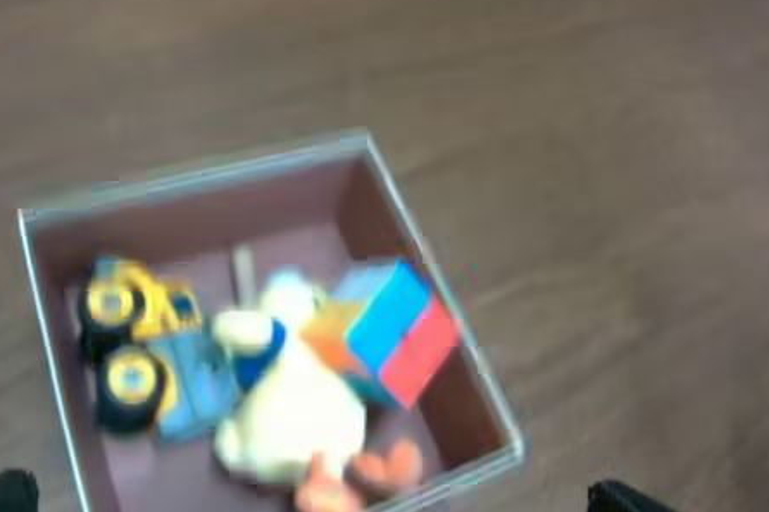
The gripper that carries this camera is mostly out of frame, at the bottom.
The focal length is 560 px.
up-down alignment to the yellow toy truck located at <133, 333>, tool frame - Down: 0.07 m
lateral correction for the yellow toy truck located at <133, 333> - Left: 0.09 m
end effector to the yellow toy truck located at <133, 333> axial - 0.18 m
